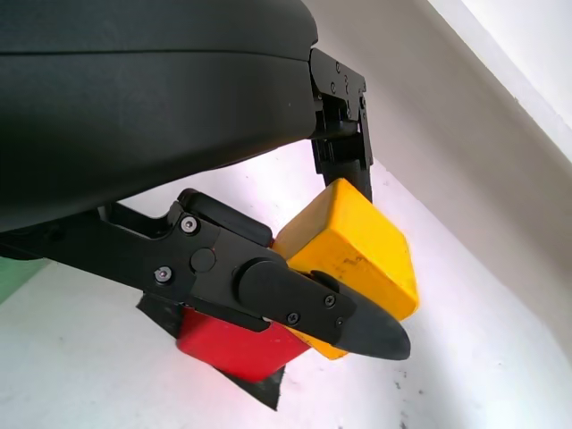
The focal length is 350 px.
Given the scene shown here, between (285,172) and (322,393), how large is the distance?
0.563ft

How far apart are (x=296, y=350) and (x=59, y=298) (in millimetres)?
92

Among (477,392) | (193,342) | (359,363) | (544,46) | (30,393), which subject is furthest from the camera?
(544,46)

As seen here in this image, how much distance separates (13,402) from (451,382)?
0.280m

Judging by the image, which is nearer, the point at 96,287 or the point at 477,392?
the point at 96,287

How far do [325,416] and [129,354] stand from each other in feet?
0.341

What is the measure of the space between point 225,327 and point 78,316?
0.177 feet

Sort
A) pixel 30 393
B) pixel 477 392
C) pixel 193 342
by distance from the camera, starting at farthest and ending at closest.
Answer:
pixel 477 392, pixel 193 342, pixel 30 393

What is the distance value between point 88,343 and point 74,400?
19mm

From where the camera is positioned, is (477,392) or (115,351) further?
(477,392)

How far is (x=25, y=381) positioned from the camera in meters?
0.107

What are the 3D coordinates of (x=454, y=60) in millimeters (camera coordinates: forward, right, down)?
(503, 245, -219)

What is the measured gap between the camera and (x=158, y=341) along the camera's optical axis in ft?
0.466

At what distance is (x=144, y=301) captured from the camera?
149 millimetres

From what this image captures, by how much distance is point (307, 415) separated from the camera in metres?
0.169

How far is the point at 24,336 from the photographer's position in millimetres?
113

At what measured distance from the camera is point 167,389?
5.24 inches

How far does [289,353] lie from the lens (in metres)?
0.145

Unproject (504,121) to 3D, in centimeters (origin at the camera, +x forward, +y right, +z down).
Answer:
(53.0, 33.4, -13.6)

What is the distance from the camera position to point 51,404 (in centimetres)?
10.8

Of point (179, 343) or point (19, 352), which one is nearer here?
point (19, 352)

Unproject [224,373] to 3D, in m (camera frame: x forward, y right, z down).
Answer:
(0.153, -0.027, 0.071)

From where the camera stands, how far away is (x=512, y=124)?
0.530 metres
